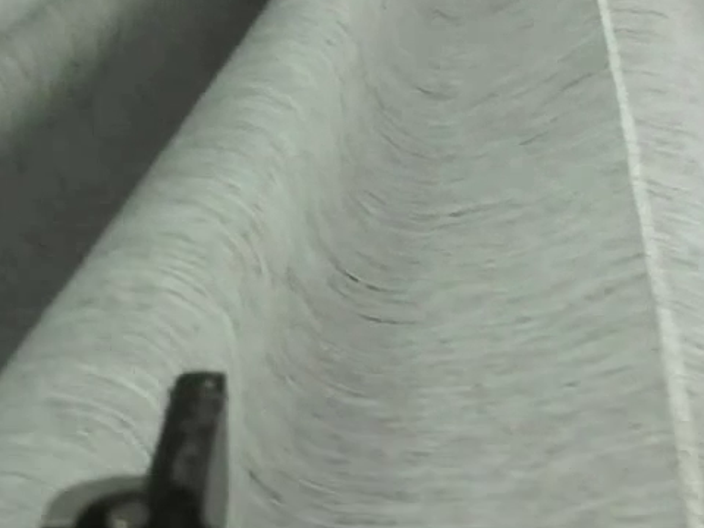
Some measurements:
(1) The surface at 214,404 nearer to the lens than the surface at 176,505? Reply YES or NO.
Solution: NO
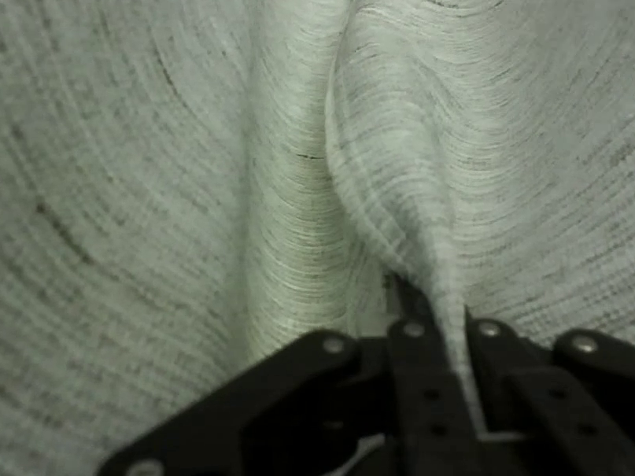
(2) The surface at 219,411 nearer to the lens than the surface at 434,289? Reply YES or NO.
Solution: YES
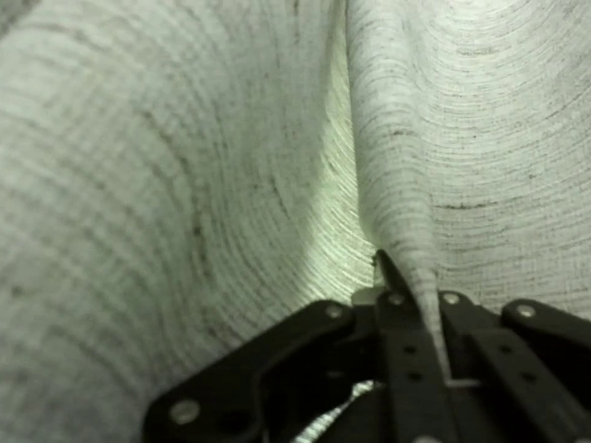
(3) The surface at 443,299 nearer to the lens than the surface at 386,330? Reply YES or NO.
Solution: NO
